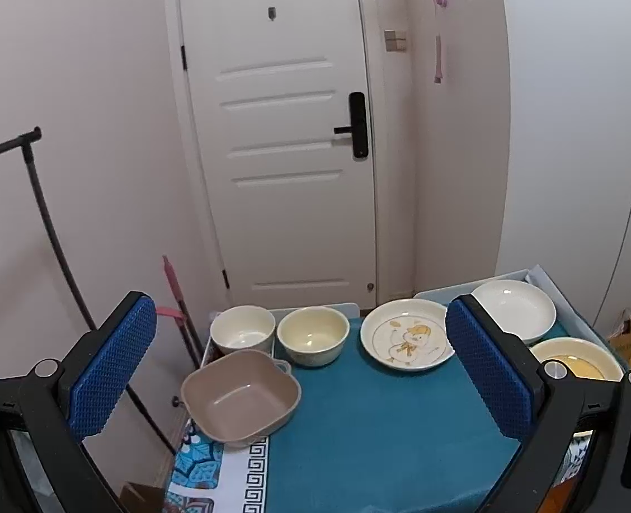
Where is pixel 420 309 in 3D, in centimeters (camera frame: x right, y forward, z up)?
(20.3, 64.9, -10.7)

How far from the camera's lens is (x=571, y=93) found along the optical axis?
536mm

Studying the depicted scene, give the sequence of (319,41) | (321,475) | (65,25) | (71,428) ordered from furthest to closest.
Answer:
(319,41) → (65,25) → (321,475) → (71,428)

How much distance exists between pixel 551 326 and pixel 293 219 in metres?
1.037

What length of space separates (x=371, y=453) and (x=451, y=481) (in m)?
0.115

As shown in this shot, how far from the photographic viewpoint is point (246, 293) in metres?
1.522

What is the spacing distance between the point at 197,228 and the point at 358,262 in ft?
2.266

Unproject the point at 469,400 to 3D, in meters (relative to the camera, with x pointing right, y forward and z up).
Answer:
(0.234, 0.461, -0.226)

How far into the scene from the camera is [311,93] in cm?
115.2

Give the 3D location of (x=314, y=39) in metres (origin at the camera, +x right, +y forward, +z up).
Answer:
(0.004, 1.063, 0.768)

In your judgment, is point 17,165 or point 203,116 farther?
point 203,116

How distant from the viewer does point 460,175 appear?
2.907 ft

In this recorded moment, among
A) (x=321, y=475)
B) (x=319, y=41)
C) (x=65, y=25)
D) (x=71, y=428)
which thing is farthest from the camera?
(x=319, y=41)

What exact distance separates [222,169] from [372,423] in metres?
1.098

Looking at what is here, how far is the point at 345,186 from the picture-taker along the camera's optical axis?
1.308 meters

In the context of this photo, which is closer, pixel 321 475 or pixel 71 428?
pixel 71 428

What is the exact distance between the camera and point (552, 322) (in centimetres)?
51.9

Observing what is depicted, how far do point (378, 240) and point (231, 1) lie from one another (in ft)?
3.633

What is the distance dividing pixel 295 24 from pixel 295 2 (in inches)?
3.47

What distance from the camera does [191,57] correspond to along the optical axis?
107.5cm

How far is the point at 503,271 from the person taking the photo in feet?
2.417

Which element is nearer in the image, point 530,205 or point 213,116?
point 530,205

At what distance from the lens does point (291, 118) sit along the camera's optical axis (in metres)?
1.193
